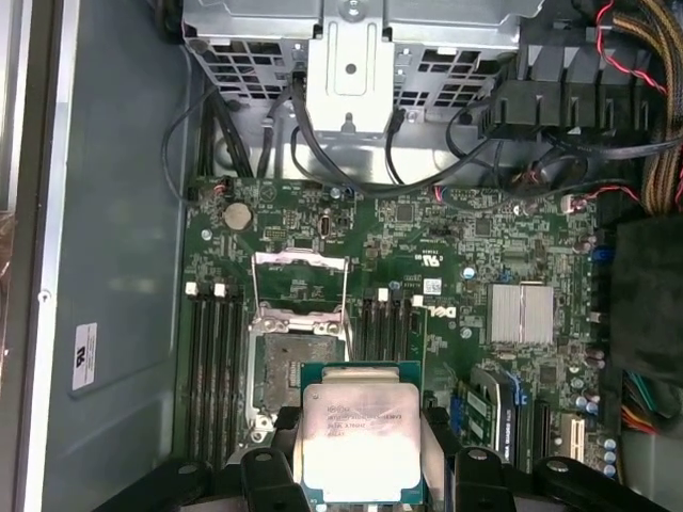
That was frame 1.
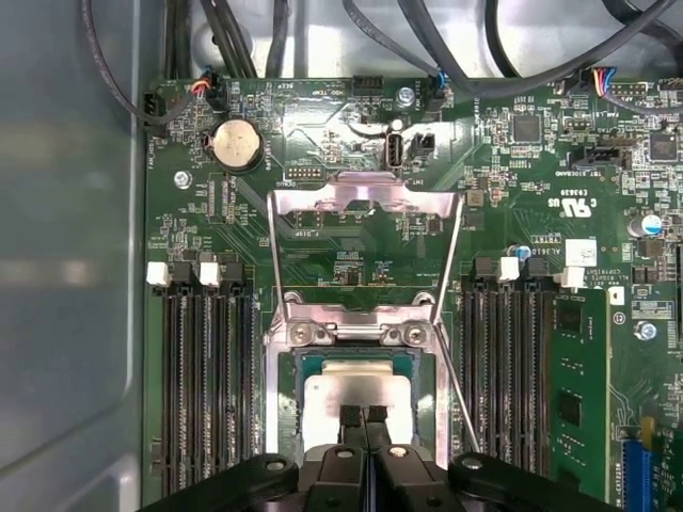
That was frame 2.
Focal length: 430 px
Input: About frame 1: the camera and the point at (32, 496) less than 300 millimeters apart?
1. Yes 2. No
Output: 1
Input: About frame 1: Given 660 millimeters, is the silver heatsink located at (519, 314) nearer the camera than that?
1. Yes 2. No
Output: 1
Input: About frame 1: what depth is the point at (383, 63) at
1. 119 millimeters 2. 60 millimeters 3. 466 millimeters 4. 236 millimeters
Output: 4
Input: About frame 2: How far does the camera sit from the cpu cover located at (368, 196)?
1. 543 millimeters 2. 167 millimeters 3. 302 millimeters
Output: 2
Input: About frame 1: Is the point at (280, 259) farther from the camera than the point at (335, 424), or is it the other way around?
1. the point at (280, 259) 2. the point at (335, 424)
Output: 1
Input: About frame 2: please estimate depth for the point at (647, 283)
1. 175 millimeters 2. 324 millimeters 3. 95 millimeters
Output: 1
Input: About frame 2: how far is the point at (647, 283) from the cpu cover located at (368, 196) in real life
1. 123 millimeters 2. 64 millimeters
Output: 1
